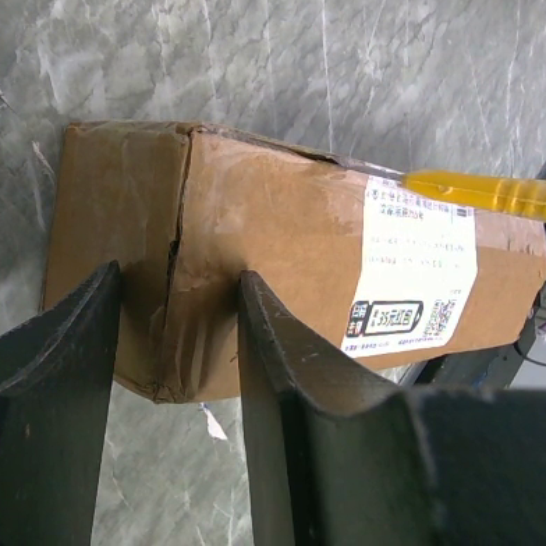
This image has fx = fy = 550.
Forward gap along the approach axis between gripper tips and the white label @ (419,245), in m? About 0.036 m.
